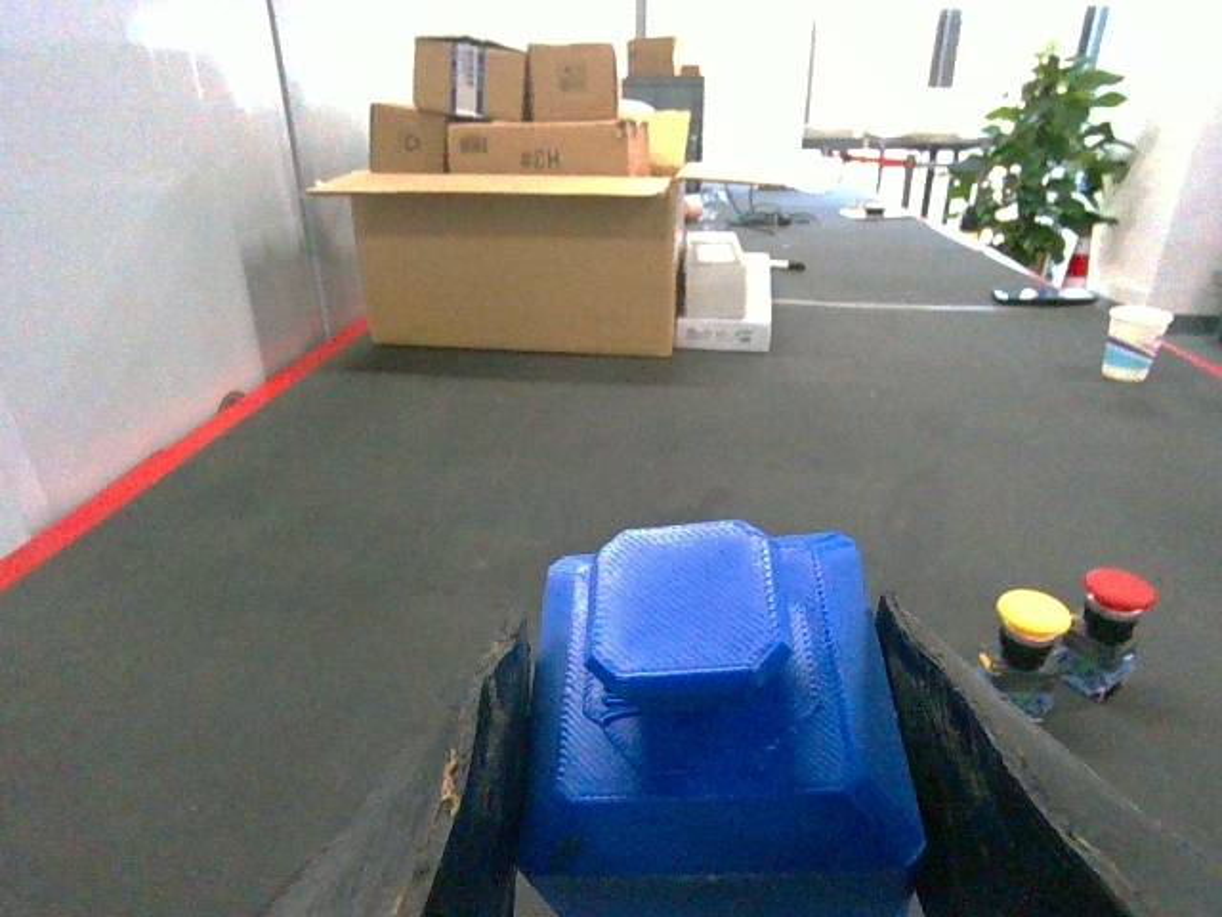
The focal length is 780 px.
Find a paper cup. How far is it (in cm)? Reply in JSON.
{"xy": [1135, 344], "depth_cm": 103.2}
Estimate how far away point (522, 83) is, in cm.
107.1
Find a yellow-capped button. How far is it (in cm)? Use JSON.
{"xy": [1032, 644], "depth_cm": 44.6}
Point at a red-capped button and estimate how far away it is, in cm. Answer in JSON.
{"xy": [1112, 629], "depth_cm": 47.3}
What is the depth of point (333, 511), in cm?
72.1
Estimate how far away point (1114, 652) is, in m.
0.47
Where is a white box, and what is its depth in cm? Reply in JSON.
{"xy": [726, 302], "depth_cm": 113.5}
